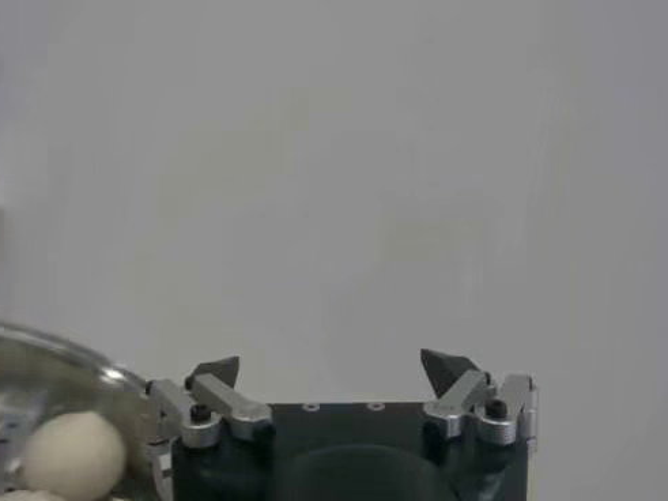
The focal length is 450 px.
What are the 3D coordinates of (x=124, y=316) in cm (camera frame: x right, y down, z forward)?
(-31.9, 10.0, 66.3)

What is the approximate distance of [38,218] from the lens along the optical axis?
30.06 inches

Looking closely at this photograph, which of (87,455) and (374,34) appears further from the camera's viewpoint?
(374,34)

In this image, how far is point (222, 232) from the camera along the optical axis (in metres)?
0.628

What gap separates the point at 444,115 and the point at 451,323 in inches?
9.89

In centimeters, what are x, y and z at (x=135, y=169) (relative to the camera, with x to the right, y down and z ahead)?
(-31.9, -13.0, 70.4)

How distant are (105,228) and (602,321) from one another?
2.266 feet

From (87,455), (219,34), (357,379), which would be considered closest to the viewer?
(87,455)

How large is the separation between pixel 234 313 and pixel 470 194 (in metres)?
0.335

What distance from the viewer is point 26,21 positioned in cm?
87.0

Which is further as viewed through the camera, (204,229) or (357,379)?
(204,229)

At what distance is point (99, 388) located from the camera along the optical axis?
15.10 inches

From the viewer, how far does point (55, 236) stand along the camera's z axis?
0.741 m

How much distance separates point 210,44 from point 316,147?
268 mm

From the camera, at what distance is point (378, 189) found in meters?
0.563

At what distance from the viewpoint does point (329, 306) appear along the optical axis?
554 mm

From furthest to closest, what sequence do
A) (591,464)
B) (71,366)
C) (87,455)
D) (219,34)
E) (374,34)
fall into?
1. (219,34)
2. (374,34)
3. (591,464)
4. (71,366)
5. (87,455)

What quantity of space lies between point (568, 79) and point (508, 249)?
20.6cm

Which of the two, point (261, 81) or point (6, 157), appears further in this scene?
point (6, 157)

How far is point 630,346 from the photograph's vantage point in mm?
437

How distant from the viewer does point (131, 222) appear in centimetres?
68.8

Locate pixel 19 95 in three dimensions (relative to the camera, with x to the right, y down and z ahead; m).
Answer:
(-0.612, -0.300, 0.840)

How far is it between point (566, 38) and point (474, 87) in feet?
0.366
